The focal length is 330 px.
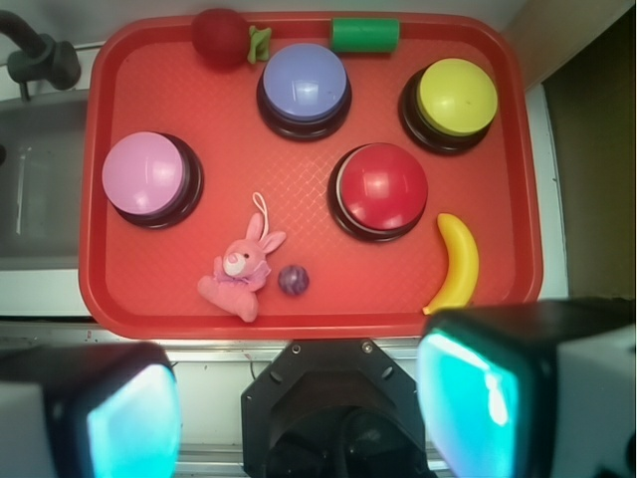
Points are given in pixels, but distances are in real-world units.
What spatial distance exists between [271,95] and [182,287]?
0.179m

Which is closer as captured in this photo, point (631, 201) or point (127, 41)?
point (631, 201)

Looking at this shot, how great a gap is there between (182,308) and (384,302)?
175 mm

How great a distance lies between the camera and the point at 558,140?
294 millimetres

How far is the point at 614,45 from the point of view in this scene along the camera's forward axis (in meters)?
0.217

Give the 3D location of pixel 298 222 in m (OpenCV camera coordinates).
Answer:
(-0.004, -0.018, 0.289)

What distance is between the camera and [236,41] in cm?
27.5

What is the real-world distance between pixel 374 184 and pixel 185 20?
24.2 cm

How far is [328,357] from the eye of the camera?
0.258 meters

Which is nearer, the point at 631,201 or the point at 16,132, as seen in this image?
the point at 631,201

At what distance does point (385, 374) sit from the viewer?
246mm

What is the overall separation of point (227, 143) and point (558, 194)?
315 millimetres

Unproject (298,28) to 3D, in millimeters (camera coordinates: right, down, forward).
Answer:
(-4, -203, 300)

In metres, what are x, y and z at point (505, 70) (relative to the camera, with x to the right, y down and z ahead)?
(0.193, -0.165, 0.296)

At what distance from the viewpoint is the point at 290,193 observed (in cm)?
29.2

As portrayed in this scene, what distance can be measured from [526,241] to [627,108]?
0.130m

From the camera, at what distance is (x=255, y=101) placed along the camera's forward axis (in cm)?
30.1

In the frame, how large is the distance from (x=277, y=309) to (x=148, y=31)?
0.954 ft

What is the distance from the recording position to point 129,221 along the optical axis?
0.277m

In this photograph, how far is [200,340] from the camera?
0.280 m
